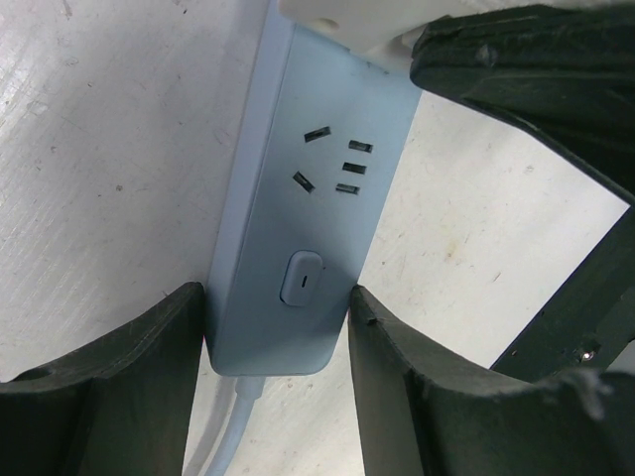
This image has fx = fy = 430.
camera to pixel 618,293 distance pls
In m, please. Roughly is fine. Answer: 0.30
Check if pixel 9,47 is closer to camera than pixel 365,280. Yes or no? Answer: yes
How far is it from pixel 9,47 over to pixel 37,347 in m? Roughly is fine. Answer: 0.09
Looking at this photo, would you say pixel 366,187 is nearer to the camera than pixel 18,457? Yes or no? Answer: no
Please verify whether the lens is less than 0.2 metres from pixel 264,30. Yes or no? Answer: yes
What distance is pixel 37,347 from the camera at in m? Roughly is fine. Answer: 0.13
